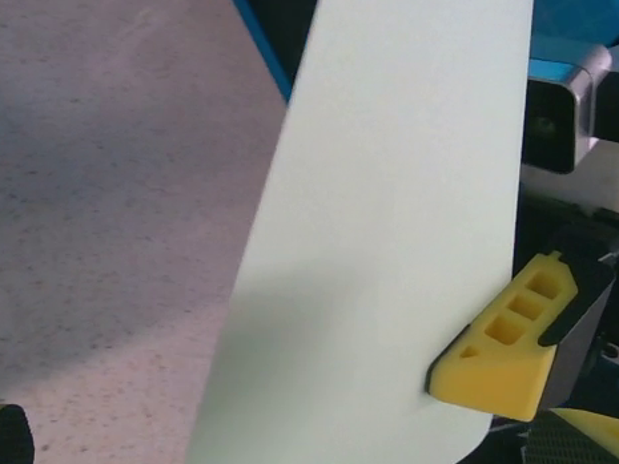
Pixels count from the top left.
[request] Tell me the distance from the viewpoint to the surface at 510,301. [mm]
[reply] approximately 185 mm
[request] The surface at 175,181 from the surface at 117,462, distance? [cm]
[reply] approximately 25.4 cm
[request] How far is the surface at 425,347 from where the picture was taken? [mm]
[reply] approximately 168 mm
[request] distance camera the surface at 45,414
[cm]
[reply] approximately 28.7 cm
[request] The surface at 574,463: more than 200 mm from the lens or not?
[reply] nope
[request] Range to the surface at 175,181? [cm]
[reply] approximately 47.8 cm
